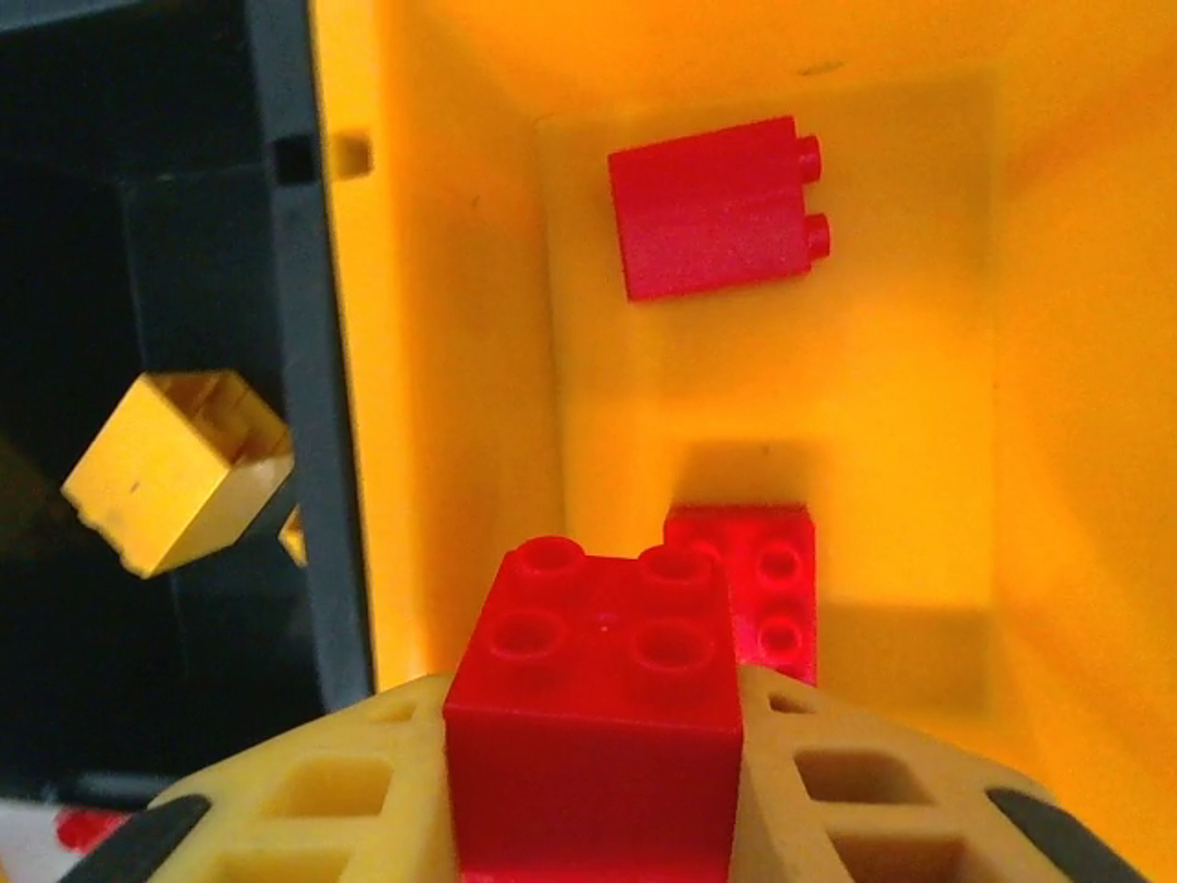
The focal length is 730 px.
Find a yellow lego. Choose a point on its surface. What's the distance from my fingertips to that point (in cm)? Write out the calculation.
Where the fingertips would meet: pixel (591, 716), depth ~ 9.3 cm
Yellow lego: pixel (181, 468), depth ~ 17.0 cm
Ahead = object depth - fingertip depth = 17.0 - 9.3 = 7.7 cm
Right of the fingertips ~ -9.6 cm
Down from the fingertips ~ -2.9 cm
Distance = sqrt(ahead**2 + right**2 + down**2) = sqrt(7.7**2 + (-9.6)**2 + (-2.9)**2) = 12.6 cm
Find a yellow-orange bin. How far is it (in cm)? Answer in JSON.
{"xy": [460, 276], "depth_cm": 12.5}
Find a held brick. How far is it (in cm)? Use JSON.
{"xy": [594, 718], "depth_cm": 7.0}
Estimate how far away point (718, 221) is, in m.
0.147
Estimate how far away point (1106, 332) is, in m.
0.109
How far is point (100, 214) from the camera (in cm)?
19.1
